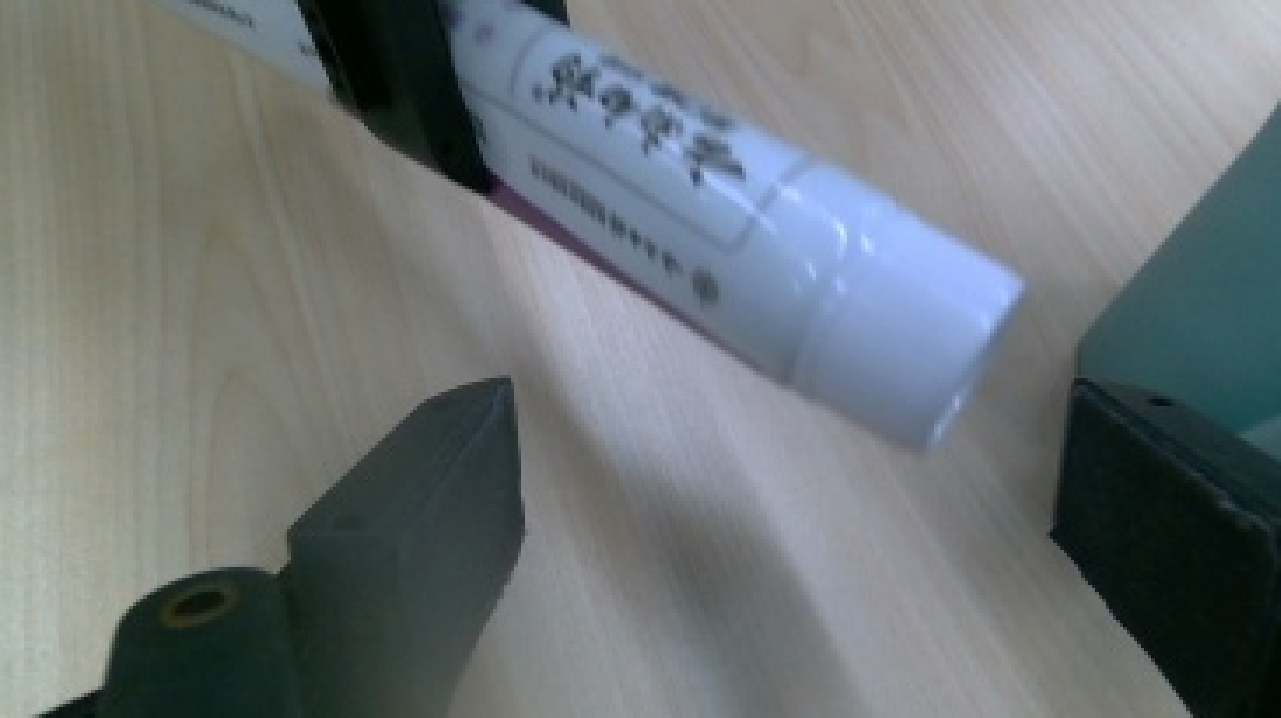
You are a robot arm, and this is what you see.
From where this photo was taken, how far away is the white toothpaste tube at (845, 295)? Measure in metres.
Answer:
0.09 m
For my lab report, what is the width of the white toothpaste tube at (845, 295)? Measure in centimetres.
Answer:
3 cm
